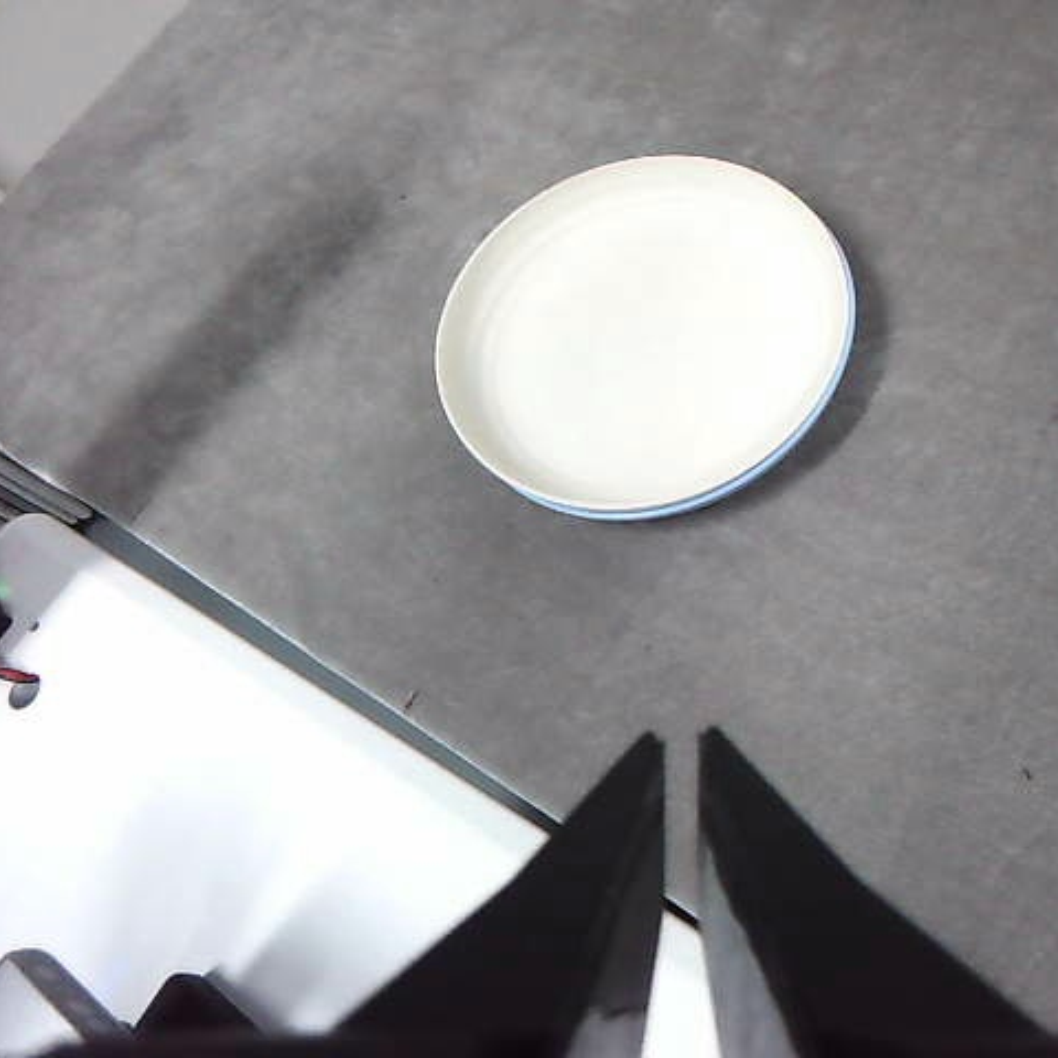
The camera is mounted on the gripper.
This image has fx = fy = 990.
the white plate span across (centimetres) = 19.6
the white plate z distance from camera (centimetres) = 49.8
